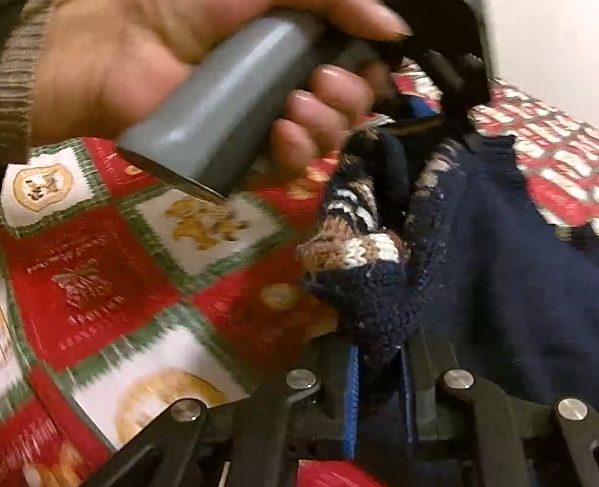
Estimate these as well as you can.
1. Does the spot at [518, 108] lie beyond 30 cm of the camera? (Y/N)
Y
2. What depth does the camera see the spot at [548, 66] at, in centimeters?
roughly 138.2 cm
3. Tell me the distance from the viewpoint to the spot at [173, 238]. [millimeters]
roughly 215 mm
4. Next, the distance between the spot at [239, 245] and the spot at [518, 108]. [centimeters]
roughly 83.3 cm
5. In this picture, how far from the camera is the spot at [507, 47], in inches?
roughly 57.2 in
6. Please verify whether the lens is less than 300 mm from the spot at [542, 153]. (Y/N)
N
